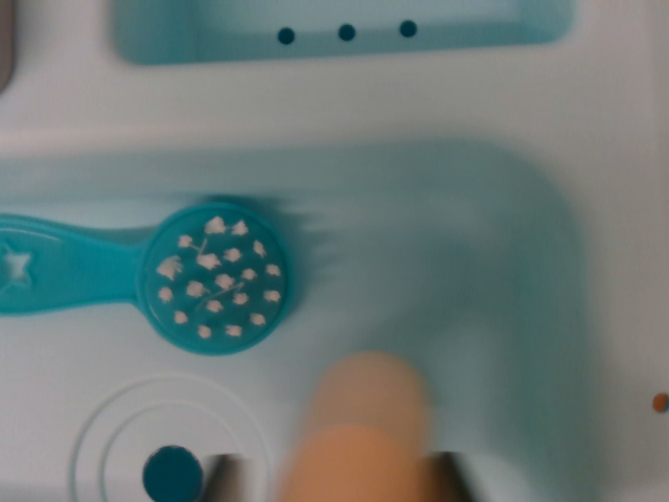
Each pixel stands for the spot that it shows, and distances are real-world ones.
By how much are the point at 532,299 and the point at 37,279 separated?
0.447 feet

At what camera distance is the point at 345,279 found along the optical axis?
184mm

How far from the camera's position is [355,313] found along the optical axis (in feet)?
0.604

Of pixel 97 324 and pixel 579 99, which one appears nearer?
pixel 579 99

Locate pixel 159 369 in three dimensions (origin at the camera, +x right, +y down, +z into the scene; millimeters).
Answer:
(-52, 33, 187)

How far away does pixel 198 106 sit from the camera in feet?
0.414

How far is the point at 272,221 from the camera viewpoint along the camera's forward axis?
0.180m

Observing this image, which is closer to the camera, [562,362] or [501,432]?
[562,362]

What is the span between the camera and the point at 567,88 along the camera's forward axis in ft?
0.403

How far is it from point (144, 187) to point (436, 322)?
0.088 m

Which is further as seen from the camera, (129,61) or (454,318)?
(454,318)

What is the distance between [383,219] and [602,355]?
7.6 centimetres

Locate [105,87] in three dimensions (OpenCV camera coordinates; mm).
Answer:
(-46, -34, 127)

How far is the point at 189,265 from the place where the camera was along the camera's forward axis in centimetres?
16.4

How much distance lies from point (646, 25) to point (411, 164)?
0.174ft

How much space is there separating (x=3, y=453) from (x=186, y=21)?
133mm

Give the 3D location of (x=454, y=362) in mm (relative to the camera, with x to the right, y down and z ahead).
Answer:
(33, 30, 182)

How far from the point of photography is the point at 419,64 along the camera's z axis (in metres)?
0.124

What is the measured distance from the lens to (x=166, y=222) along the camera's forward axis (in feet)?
0.557

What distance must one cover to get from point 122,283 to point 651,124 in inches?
5.35

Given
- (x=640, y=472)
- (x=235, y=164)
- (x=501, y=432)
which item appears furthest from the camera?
(x=501, y=432)

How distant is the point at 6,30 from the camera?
124mm

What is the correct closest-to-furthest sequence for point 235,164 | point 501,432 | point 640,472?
point 640,472
point 235,164
point 501,432
